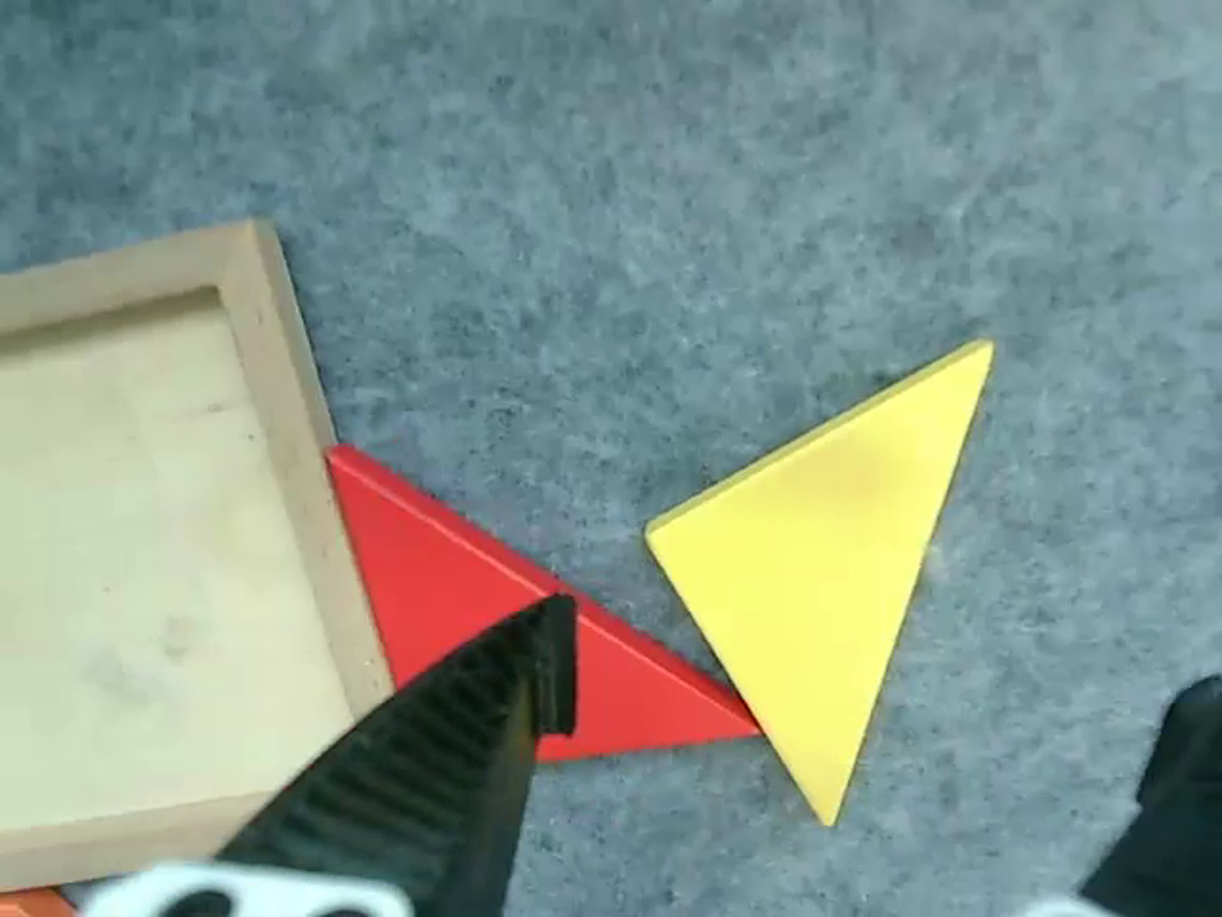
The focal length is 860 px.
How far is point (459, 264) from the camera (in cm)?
15.5
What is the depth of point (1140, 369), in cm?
14.9
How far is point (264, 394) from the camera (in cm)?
15.3
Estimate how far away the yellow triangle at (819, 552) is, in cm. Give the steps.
Real size ≈ 4.4 cm
Edge pixels: (681, 505), (912, 584)
Size in pixels = sqrt((912 - 681)^2 + (584 - 505)^2) = 244 px
Distance from the camera = focal length * real size / size in pixels = 860 * 4.4 / 244 = 15.5 cm
